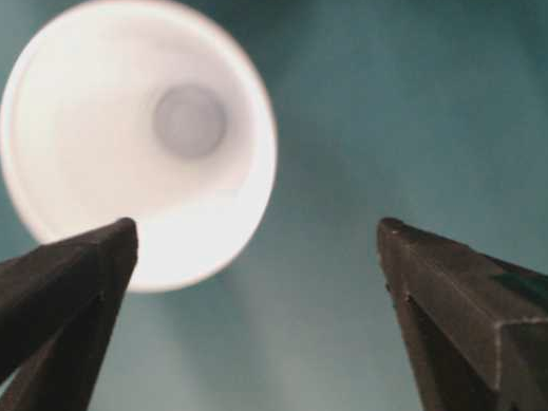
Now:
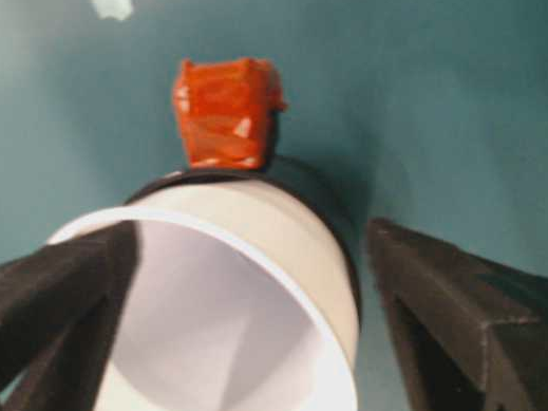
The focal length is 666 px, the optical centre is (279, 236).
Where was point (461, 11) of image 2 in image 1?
out of view
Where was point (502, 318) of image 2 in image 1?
on the gripper
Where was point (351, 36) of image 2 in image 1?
out of view
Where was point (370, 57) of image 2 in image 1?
out of view
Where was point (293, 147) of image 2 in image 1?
out of view
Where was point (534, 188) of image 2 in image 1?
out of view
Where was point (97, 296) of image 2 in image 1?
on the gripper
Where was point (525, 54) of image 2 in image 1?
out of view
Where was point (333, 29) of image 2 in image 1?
out of view
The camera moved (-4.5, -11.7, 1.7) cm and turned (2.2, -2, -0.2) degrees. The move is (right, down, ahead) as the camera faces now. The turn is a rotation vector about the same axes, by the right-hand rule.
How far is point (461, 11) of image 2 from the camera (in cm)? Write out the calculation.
Match in image 1: out of view, so can't triangulate
Depth by eye ≈ 20.8 cm
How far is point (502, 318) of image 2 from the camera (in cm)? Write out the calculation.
Match in image 1: it moves with the camera, so can't triangulate
Depth by eye ≈ 7.2 cm
